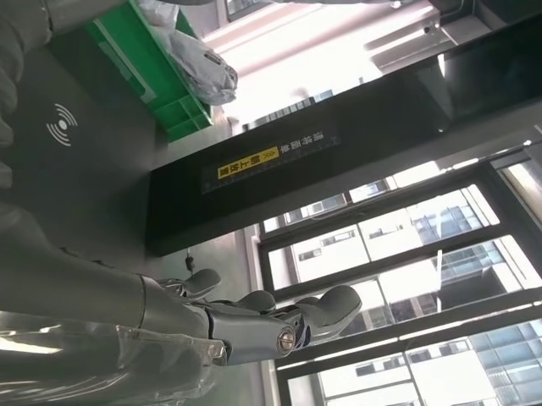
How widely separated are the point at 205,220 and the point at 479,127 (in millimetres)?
355

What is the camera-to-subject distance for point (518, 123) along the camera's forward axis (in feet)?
1.424

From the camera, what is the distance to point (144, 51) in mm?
608

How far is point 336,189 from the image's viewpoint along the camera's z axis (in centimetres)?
47.1

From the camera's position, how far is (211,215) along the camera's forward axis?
0.489 meters

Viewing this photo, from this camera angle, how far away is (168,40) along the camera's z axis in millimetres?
615

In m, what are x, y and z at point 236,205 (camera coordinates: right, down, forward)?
(-0.046, 0.003, 0.484)

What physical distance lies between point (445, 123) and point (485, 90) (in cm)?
6.7

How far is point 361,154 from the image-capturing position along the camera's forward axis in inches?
18.12

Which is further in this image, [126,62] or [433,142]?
[126,62]

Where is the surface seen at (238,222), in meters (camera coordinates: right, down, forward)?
(-0.044, 0.026, 0.486)

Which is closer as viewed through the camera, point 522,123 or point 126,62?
point 522,123

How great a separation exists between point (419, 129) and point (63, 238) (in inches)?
16.51

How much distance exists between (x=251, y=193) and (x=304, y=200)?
0.071 m

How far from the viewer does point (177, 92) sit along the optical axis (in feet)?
2.201

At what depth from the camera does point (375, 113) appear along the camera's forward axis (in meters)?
0.487

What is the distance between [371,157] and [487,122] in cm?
13.6

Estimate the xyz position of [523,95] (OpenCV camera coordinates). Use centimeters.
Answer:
(29.2, -12.5, 42.8)

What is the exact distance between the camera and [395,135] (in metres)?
0.457

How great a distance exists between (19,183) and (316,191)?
32.4cm
